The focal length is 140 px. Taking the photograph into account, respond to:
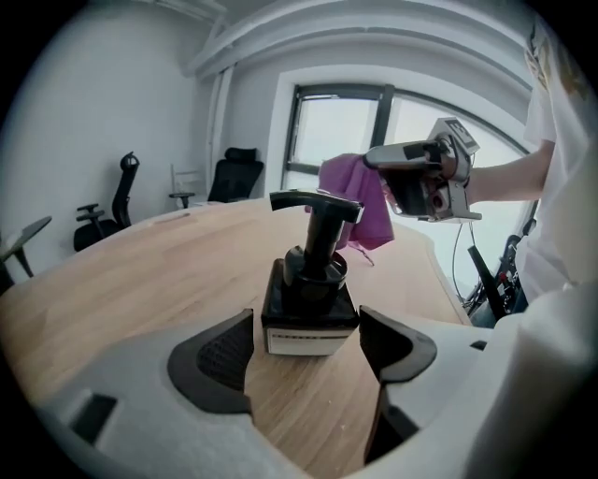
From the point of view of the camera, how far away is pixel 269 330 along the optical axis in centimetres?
8.6

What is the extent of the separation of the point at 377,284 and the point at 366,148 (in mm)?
1306

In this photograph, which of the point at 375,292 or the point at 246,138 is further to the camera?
the point at 246,138

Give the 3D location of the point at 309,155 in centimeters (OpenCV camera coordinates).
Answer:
(5.3, -87.8, 134.8)

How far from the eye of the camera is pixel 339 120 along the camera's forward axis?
107.7 cm

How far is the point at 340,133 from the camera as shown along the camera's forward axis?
1.127 meters

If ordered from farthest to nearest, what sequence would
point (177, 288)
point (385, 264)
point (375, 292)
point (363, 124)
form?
point (363, 124), point (385, 264), point (375, 292), point (177, 288)

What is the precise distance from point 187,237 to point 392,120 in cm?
154.2

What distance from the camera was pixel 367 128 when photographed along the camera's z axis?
3.278 ft

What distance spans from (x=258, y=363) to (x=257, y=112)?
5.591 feet

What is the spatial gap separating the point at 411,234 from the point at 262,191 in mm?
1298

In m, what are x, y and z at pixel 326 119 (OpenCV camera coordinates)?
(0.212, -1.174, 1.122)

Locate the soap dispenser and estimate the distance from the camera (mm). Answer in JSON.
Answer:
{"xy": [310, 309], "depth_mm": 95}

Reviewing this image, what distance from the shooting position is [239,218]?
1.217 feet

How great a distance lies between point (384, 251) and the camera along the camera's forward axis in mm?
341

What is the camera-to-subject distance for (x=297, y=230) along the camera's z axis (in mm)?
360

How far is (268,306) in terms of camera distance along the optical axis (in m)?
0.101

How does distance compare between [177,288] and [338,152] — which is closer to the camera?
[177,288]
